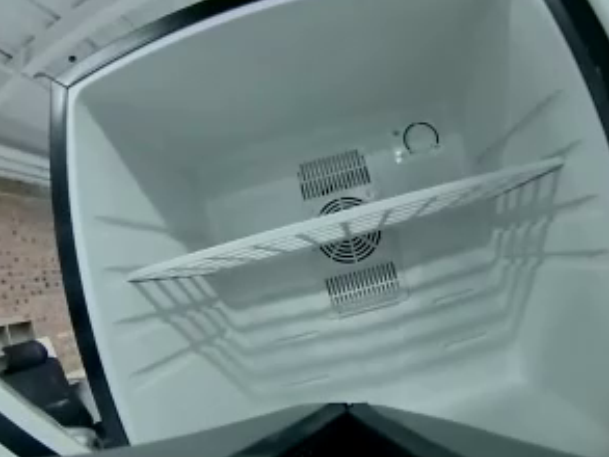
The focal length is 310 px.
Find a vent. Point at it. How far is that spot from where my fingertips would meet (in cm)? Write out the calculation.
Where the fingertips would meet: at (330, 397), depth ≈ 10.7 cm
Vent: at (337, 173), depth ≈ 39.2 cm
Ahead = object depth - fingertip depth = 39.2 - 10.7 = 28.5 cm
Right of the fingertips ≈ -0.8 cm
Down from the fingertips ≈ -15.1 cm
Total distance = √(ahead² + right² + down²) = √(28.5² + (-0.8)² + (-15.1)²) = 32.3 cm
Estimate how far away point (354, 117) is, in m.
0.37
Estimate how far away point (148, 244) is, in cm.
25.9
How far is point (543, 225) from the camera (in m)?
0.27
